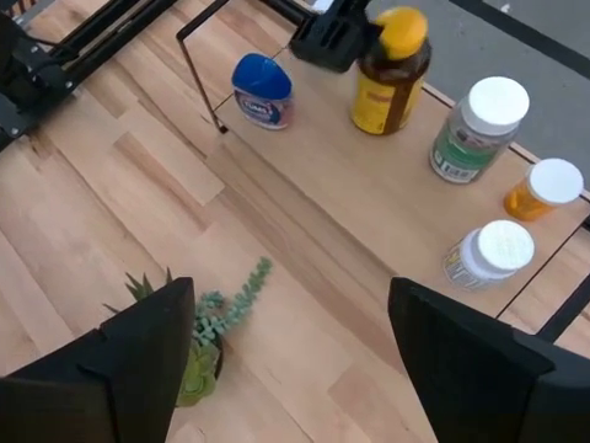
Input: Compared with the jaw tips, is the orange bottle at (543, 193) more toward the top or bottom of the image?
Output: top
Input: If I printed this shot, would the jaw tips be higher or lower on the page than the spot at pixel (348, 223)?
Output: lower
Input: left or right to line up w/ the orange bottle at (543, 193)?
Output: right
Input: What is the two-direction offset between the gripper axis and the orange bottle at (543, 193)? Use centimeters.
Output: 25.3 centimeters right, 4.7 centimeters down
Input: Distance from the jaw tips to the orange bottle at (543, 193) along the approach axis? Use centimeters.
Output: 26.0 centimeters
